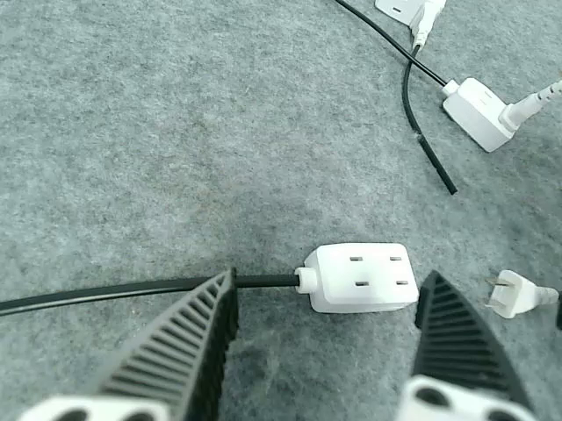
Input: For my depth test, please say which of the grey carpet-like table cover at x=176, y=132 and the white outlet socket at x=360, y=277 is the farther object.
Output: The grey carpet-like table cover.
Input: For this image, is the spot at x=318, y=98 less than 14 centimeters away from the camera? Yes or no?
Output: No
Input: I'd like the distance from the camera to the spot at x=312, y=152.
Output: It's roughly 22.9 centimeters from the lens.
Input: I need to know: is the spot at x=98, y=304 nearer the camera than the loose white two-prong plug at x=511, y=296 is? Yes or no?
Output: Yes
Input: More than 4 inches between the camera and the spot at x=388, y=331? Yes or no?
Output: Yes
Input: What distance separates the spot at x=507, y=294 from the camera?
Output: About 21.9 centimeters.
